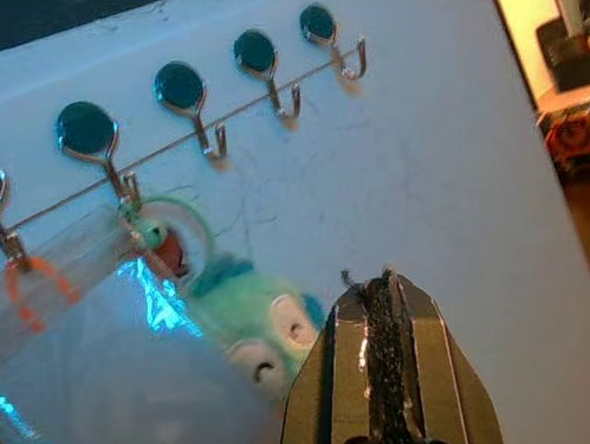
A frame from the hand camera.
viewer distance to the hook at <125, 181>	7.8 in
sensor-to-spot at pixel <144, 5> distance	8.2 in
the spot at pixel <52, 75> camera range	7.4 in
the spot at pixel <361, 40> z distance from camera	11.0 in
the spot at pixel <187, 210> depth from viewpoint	8.5 in
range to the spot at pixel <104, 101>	7.8 in
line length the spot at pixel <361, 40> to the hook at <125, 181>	6.4 in
